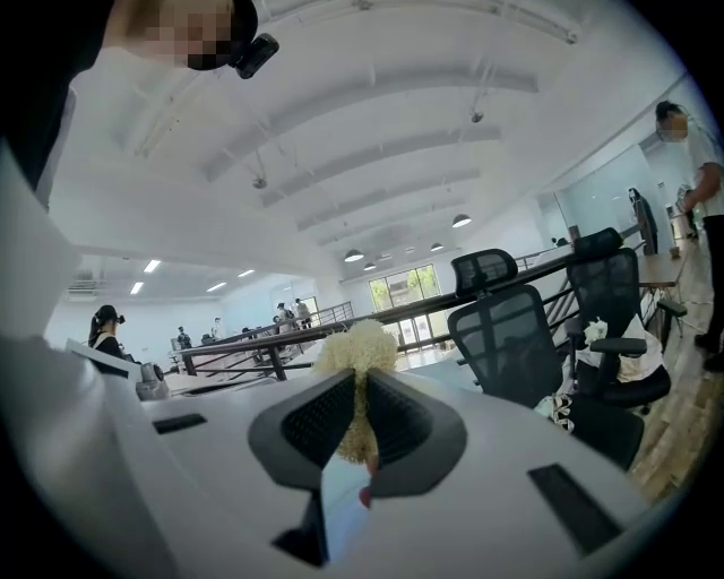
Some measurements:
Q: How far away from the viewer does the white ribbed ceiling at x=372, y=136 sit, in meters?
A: 2.460
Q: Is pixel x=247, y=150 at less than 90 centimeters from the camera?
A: no
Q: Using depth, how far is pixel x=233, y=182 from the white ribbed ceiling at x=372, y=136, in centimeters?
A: 263.0
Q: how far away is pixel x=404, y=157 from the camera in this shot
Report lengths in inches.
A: 120.2
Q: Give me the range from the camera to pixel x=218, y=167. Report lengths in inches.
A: 73.7
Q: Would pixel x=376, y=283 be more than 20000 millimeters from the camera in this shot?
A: no
